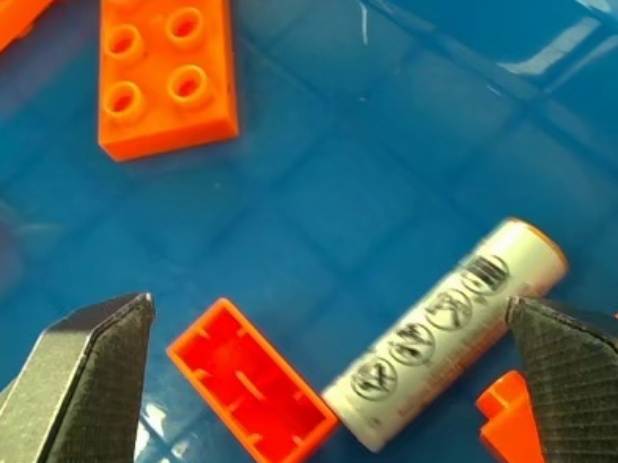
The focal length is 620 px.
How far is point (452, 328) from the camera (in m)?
0.110
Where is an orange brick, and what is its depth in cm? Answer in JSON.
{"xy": [167, 82], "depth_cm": 14.3}
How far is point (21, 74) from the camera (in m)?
0.164
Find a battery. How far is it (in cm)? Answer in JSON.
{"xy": [458, 318], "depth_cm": 11.0}
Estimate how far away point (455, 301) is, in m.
0.111
